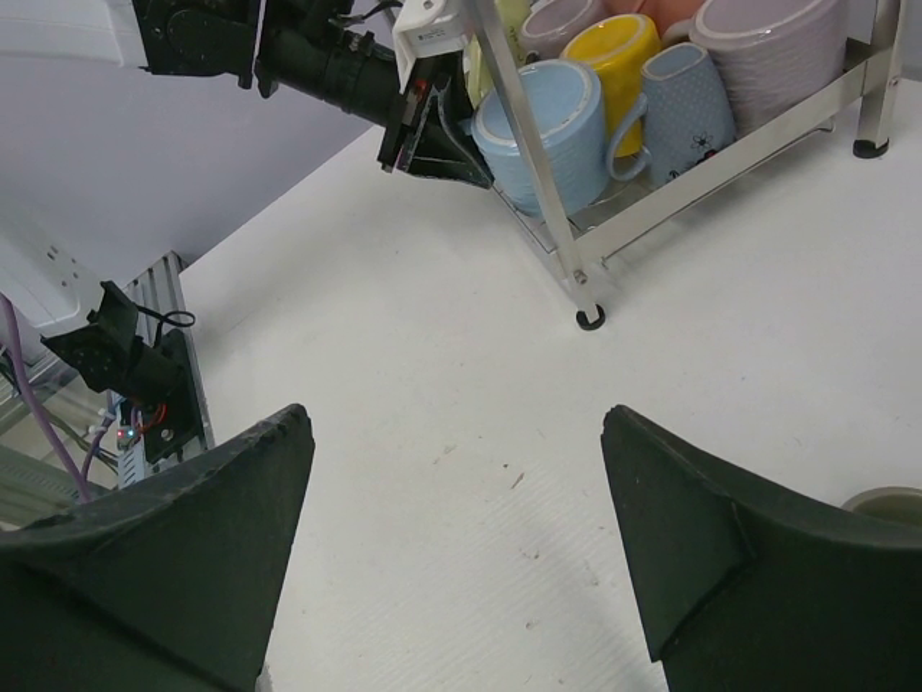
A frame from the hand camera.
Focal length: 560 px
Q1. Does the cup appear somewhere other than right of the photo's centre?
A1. No.

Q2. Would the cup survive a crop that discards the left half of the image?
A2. Yes.

